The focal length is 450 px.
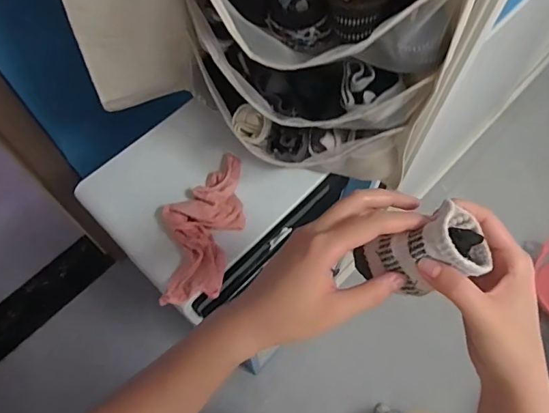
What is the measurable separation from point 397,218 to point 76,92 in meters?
0.856

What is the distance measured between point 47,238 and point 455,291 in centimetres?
225.4

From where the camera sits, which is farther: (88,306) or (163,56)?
(88,306)

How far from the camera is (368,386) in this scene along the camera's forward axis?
134.7cm

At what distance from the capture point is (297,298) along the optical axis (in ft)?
0.952

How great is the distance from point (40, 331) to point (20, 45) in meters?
1.059

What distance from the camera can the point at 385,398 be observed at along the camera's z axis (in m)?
1.333

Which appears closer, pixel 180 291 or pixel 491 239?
pixel 491 239

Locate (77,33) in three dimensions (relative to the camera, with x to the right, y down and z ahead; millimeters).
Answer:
(-221, -194, 506)

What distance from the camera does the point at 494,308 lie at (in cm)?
26.9

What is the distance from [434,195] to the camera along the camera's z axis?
5.701ft

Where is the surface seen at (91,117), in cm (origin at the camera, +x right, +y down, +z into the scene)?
(-40.2, -19.5, 99.2)

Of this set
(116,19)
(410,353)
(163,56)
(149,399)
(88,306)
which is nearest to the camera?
(149,399)

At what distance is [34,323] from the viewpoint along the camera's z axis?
1.545 metres

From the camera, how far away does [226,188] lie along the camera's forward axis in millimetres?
632

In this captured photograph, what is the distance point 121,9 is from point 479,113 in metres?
1.427

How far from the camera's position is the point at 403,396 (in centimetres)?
132.5

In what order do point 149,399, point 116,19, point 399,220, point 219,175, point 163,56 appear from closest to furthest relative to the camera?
1. point 399,220
2. point 149,399
3. point 116,19
4. point 163,56
5. point 219,175

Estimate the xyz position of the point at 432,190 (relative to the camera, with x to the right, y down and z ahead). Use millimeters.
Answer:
(606, -63, 1722)

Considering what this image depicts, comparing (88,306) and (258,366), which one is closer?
(258,366)

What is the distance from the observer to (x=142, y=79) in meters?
0.596

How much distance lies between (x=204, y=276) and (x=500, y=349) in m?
0.383

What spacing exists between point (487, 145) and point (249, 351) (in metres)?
1.776
